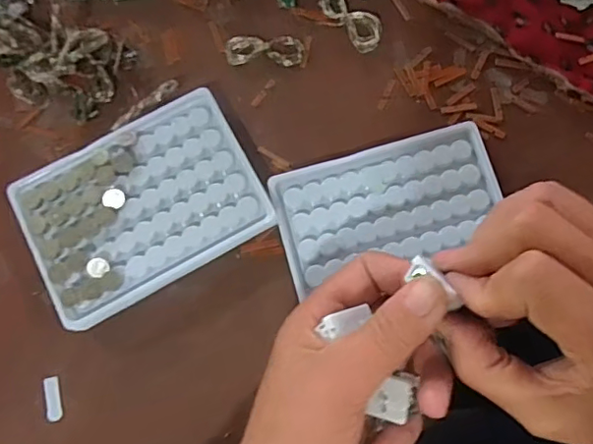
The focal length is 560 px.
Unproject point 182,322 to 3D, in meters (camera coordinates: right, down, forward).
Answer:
(-0.066, 0.059, 0.342)

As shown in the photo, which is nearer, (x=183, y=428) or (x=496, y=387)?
(x=496, y=387)

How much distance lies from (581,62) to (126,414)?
344 mm

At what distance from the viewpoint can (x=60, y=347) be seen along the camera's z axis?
33.8 cm

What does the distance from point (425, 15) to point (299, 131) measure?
0.11 meters

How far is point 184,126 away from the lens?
0.34 m

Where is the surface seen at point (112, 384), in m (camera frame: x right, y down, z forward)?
(-0.103, 0.092, 0.336)

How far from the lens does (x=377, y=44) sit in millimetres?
352

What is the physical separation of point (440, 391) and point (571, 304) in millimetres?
71

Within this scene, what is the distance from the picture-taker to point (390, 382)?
0.25 metres

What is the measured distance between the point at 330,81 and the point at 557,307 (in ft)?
0.71

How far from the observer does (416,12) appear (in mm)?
357

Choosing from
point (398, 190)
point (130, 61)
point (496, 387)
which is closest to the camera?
point (496, 387)

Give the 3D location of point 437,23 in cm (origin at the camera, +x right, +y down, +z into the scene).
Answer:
(9.2, -12.9, 35.4)

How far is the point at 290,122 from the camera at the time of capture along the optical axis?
35.5 centimetres

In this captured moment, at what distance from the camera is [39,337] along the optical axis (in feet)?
1.12

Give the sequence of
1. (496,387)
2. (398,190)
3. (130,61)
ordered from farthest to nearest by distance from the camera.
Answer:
(130,61) → (398,190) → (496,387)

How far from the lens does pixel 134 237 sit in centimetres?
33.4

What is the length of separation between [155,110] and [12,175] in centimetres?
9.7

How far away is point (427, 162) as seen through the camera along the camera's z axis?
0.33 m

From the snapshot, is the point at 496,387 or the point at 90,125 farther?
the point at 90,125

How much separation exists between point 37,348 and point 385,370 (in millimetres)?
213
